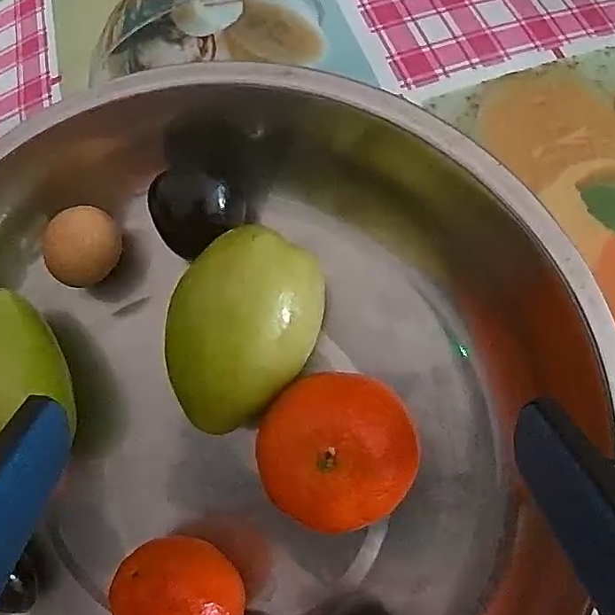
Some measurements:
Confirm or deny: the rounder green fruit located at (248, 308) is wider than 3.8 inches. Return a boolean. false
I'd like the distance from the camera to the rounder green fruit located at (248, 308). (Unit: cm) around 12.8 centimetres
